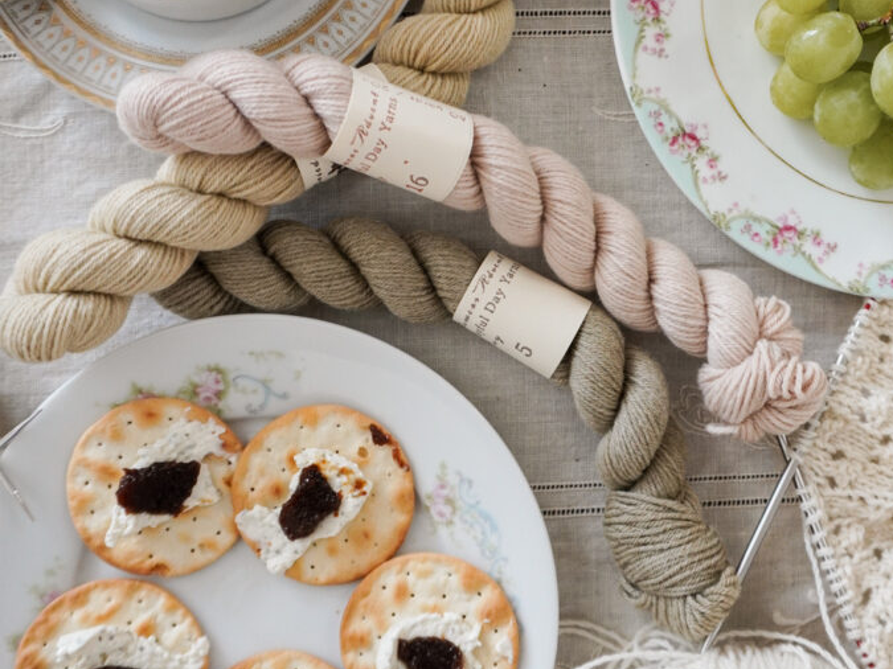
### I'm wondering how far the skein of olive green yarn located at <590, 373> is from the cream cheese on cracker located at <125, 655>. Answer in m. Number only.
0.176

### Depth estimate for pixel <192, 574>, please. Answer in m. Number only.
0.456

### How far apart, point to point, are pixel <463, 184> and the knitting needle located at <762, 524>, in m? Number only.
0.153

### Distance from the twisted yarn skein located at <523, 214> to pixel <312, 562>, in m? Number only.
0.134

